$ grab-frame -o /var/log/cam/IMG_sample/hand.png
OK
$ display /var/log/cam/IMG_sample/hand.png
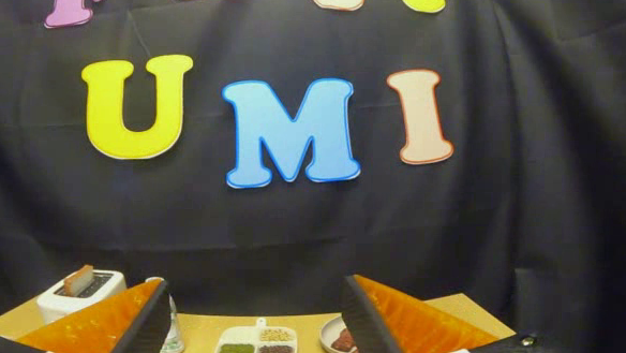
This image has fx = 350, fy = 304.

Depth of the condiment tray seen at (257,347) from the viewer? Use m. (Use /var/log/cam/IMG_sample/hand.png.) 0.605 m or so.
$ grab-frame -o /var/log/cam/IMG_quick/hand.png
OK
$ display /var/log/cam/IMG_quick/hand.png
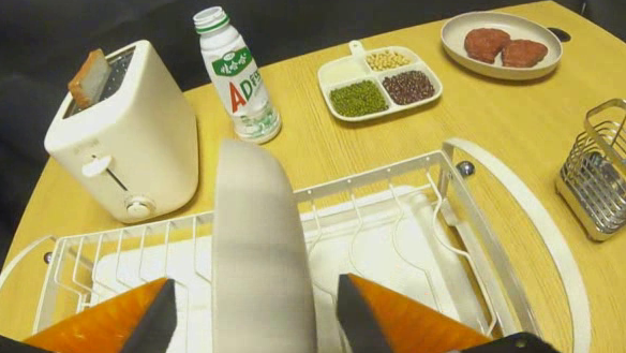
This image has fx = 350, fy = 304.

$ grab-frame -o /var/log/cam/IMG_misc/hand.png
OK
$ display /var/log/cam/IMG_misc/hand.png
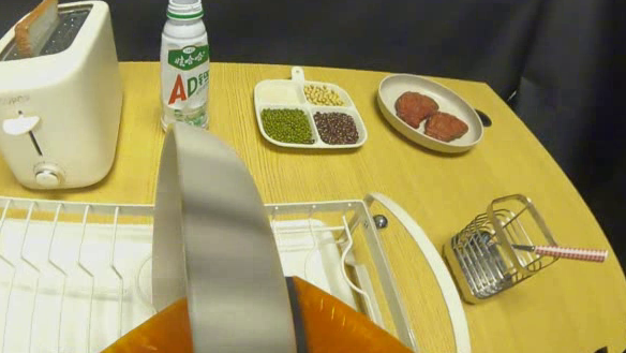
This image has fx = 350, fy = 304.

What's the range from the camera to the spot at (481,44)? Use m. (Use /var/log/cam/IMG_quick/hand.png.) It's roughly 0.487 m from the lens.
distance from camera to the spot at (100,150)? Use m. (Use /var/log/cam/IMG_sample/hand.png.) Close to 0.795 m.
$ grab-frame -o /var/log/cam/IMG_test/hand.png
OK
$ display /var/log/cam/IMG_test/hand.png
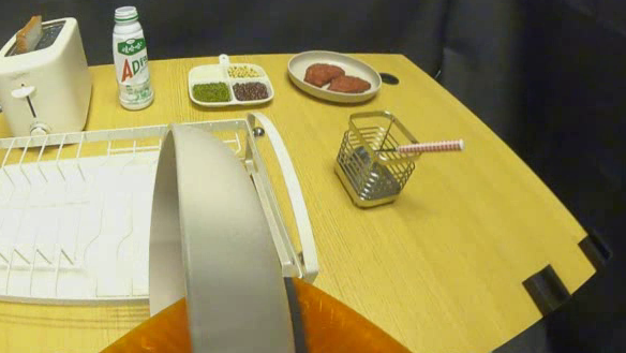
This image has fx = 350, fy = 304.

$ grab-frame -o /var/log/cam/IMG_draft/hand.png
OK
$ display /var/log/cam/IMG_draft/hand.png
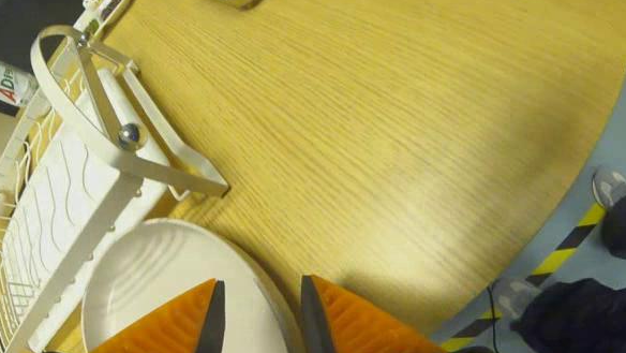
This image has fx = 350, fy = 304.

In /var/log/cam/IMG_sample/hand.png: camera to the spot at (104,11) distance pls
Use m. Estimated at 0.782 m.
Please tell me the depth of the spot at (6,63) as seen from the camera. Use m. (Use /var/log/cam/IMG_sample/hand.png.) It's roughly 0.702 m from the lens.
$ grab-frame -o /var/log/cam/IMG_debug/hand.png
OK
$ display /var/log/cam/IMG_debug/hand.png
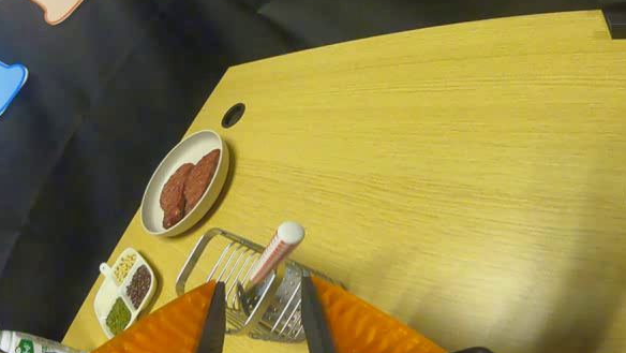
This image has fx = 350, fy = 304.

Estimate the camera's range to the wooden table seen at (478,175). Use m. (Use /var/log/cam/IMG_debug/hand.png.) 0.261 m, roughly.
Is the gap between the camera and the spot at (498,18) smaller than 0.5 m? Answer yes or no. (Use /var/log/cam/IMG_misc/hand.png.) No.
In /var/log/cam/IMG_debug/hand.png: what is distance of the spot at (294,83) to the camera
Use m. Estimated at 0.549 m.
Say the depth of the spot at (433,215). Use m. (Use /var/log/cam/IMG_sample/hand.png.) The depth is 0.984 m.
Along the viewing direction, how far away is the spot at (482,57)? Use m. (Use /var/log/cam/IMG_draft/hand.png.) Roughly 0.160 m.
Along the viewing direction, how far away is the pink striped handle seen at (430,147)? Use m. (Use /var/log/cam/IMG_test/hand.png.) Around 0.401 m.
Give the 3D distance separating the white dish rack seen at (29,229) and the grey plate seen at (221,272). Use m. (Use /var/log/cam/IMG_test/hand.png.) ~0.390 m
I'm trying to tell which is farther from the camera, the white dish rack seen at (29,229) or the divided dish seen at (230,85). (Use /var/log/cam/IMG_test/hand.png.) The more distant is the divided dish.
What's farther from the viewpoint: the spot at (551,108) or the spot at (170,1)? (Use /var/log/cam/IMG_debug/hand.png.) I think the spot at (170,1).
